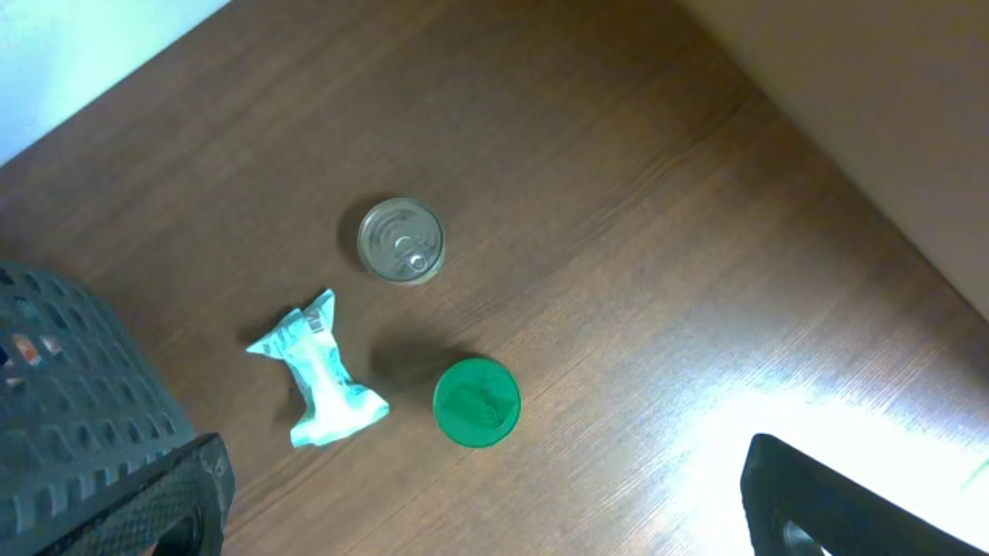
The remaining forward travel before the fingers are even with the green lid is 23 centimeters.
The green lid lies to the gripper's left.
